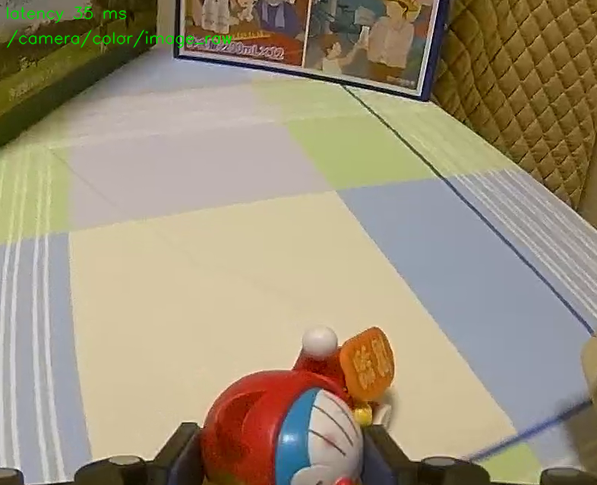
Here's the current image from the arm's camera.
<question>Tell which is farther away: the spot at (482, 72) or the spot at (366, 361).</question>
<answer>spot at (482, 72)</answer>
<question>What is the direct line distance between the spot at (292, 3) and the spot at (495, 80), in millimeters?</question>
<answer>292</answer>
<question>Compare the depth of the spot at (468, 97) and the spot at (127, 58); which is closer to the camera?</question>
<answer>spot at (127, 58)</answer>
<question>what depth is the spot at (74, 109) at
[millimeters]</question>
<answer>378</answer>
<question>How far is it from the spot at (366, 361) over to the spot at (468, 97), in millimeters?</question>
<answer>515</answer>
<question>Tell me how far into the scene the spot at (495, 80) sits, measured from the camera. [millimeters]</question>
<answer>611</answer>
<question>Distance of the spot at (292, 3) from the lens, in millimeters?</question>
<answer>432</answer>
